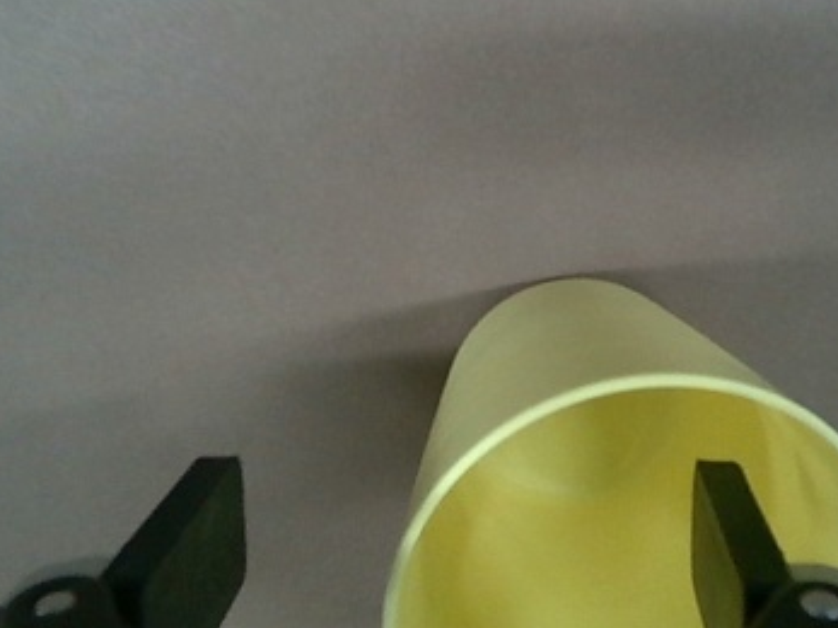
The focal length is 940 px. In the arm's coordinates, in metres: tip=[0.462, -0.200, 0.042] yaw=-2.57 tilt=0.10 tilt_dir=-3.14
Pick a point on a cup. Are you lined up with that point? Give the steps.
Cup: pixel (575, 363)
Spot straight below the gripper: (464, 514)
Offset right in the picture: about 0.017 m
Offset up in the picture: about 0.038 m
Picture right, in the arm's axes = (cos(yaw), sin(yaw)) = (cos(-2.57), sin(-2.57)) = (-0.841, -0.541)
Picture up, in the arm's axes = (-sin(yaw), cos(yaw)) = (0.541, -0.841)
Move = offset right * picture right + offset up * picture up = 0.017 * (-0.841, -0.541) + 0.038 * (0.541, -0.841) = (0.006, -0.041) m
Target = tip + move = (0.462, -0.200) + (0.006, -0.041) = (0.468, -0.241) m
Distance to move = sqrt(0.006^2 + (-0.041)^2) = 0.041 m
Lined up (within 0.02 m)? 0.041 >= 0.02, so no
